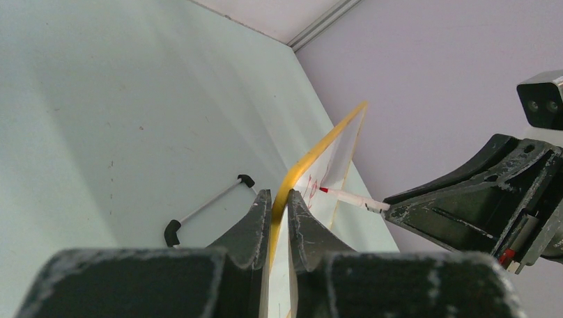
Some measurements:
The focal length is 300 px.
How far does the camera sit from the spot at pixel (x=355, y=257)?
34 mm.

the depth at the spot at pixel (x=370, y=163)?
807 mm.

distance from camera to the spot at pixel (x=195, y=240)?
303 mm.

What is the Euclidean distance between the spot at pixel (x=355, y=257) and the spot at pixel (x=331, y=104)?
838 mm.

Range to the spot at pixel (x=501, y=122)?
655 mm.

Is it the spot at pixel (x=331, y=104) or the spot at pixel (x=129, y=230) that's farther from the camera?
The spot at pixel (x=331, y=104).

